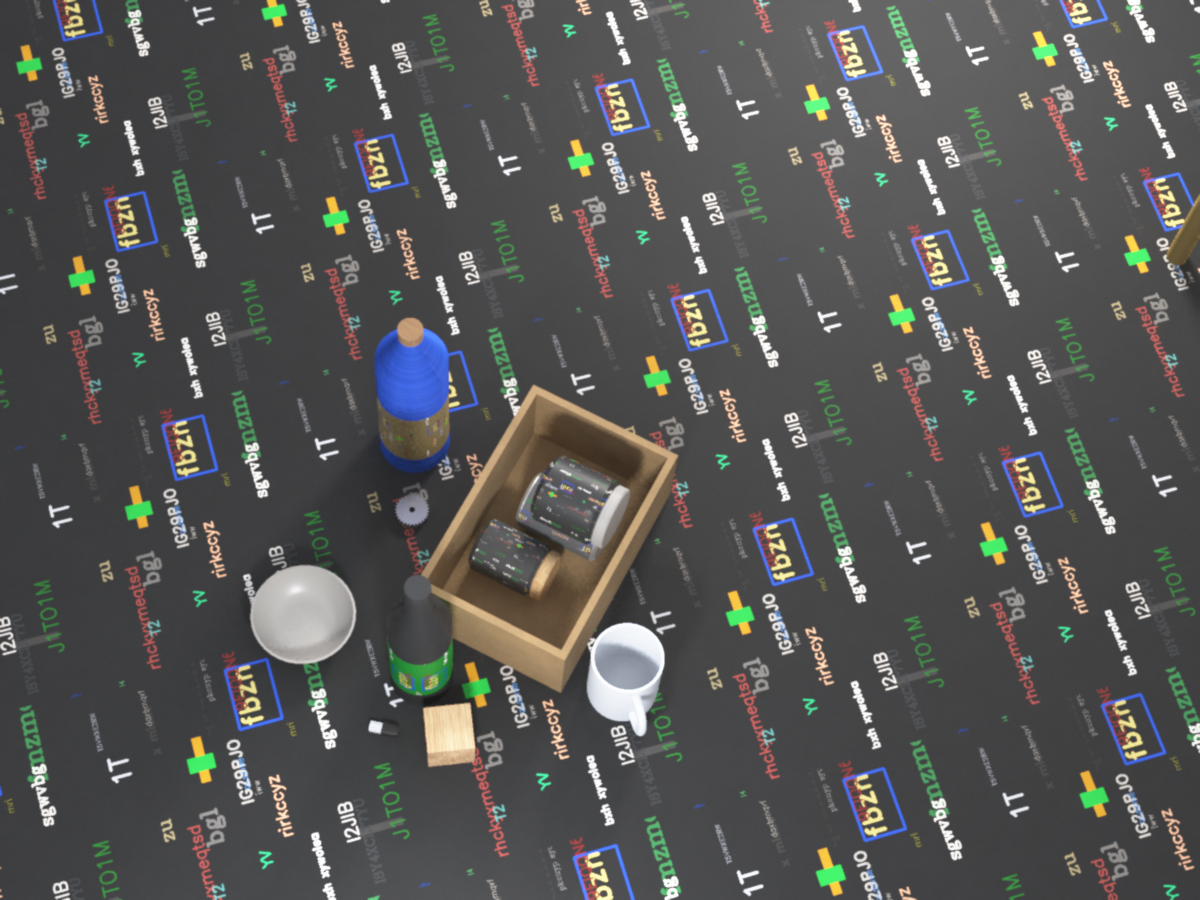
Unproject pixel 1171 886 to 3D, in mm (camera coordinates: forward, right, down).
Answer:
(2798, 683, 521)

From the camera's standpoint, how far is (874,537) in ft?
9.723

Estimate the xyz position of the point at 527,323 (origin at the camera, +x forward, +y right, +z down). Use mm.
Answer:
(3062, -95, -165)

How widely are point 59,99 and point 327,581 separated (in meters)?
0.801

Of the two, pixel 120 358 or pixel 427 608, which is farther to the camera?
pixel 120 358

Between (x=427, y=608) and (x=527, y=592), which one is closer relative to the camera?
(x=427, y=608)

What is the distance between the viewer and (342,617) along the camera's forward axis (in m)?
2.867

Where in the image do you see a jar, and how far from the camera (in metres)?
[579, 502], 2.786 metres

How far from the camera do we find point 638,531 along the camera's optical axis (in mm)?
2842

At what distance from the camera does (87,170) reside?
3120 mm

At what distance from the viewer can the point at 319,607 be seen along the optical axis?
2.880 m

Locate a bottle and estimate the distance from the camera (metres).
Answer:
[412,397], 2.765 metres

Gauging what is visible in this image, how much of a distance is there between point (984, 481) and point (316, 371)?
0.870 meters

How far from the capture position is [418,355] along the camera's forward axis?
8.935 feet

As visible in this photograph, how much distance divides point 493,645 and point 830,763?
43.3 centimetres

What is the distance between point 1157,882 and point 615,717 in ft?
2.220

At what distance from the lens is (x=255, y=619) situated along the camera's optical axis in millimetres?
2844

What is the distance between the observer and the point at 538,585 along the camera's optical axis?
2.849m

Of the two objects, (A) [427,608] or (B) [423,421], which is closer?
(A) [427,608]
